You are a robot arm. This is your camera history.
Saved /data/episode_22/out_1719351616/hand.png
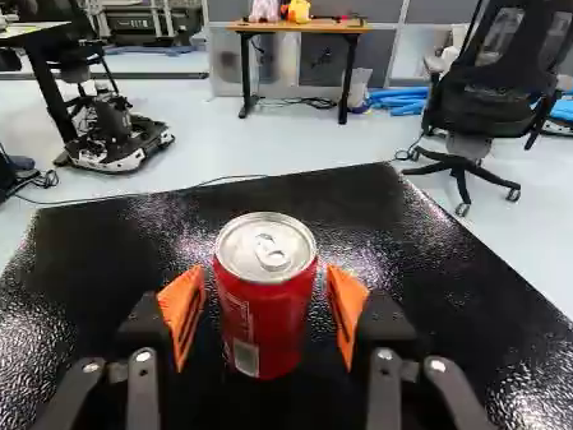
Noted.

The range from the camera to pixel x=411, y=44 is 9 feet.
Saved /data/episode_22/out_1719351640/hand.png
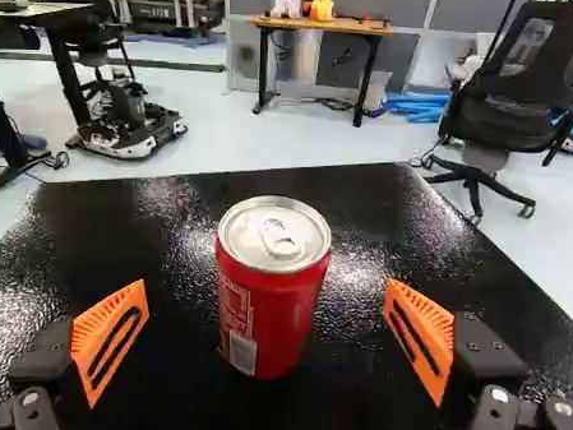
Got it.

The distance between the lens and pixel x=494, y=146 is 5 feet.
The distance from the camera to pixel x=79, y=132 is 6 feet.
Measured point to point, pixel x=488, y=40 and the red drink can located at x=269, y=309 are 9 feet apart.
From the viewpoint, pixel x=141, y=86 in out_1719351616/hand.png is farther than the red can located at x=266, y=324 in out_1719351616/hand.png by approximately 11 feet.
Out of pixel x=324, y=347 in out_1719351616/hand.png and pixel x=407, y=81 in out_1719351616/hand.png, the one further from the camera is pixel x=407, y=81 in out_1719351616/hand.png.
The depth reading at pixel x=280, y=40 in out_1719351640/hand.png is 9 feet.
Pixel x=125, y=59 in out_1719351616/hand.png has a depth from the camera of 14 feet.
